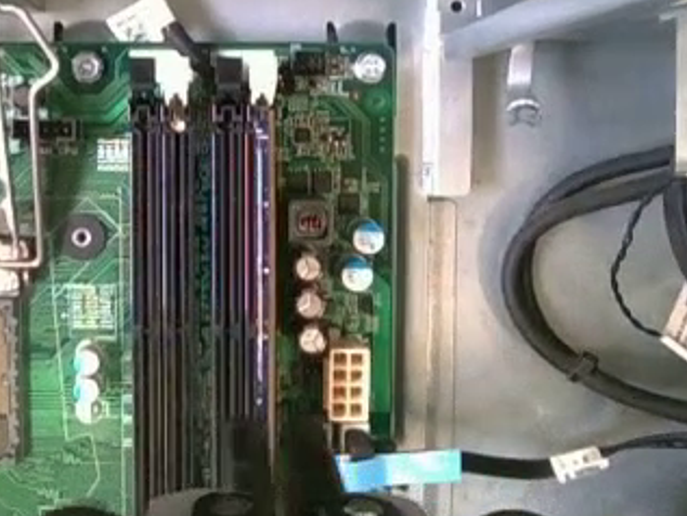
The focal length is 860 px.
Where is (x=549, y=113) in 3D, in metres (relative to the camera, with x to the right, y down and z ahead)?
(0.056, -0.040, 0.244)

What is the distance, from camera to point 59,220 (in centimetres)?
21.3

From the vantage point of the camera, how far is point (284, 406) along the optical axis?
0.711 ft

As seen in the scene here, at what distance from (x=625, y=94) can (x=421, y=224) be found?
0.067 meters

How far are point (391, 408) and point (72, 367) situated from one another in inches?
3.33

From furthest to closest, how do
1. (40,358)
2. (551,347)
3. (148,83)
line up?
(551,347) > (40,358) > (148,83)

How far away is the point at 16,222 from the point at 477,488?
149 millimetres

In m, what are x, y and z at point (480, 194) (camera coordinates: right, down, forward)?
(0.037, -0.018, 0.245)

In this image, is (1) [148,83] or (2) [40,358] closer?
(1) [148,83]

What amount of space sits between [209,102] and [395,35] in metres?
0.056

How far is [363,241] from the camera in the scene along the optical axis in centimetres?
21.8

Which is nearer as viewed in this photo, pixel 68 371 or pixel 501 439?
pixel 68 371

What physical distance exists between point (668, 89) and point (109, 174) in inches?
6.10

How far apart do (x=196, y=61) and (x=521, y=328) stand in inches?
4.49

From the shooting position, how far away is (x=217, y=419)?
21.2 centimetres

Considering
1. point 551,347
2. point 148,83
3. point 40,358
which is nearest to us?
point 148,83

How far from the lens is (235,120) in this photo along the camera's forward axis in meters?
0.207

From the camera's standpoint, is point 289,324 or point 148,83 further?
point 289,324

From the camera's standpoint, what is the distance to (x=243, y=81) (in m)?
0.201

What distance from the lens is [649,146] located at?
24.9cm

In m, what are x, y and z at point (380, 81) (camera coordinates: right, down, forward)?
(0.009, -0.046, 0.222)

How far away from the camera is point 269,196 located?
20.6 centimetres

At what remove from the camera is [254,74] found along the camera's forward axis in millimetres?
199
